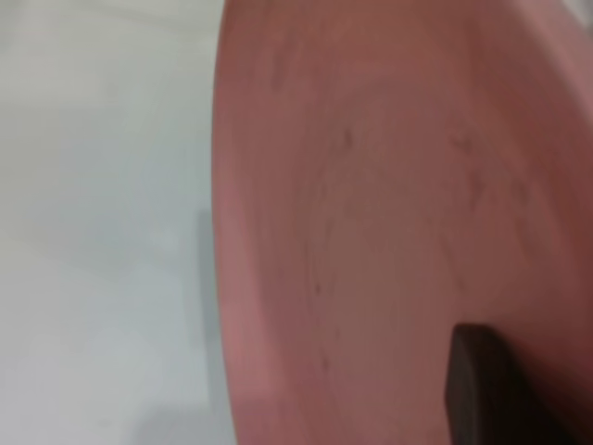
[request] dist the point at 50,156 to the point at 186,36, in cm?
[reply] Around 12.0 centimetres, point to point.
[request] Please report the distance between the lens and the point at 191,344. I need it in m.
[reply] 0.335 metres, roughly.
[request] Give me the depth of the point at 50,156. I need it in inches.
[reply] Depth: 13.4 inches.
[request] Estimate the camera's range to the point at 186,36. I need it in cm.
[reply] 38.1 centimetres, roughly.
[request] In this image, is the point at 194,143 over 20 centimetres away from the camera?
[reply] yep
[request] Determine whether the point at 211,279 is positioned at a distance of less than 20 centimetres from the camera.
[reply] nope
